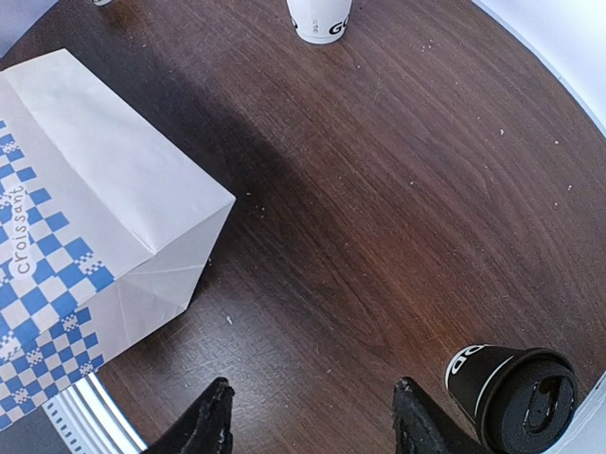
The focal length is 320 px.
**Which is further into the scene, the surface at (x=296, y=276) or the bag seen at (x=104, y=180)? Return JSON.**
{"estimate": "surface at (x=296, y=276)"}

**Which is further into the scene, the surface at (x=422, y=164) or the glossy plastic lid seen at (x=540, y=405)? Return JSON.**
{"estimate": "surface at (x=422, y=164)"}

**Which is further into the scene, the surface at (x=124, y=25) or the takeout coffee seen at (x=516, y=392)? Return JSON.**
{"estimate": "surface at (x=124, y=25)"}

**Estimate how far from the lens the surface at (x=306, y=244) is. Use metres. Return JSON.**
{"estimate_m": 0.302}

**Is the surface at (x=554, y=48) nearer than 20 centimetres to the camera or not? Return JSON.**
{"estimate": false}

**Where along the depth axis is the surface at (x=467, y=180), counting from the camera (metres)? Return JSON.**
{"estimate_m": 0.305}

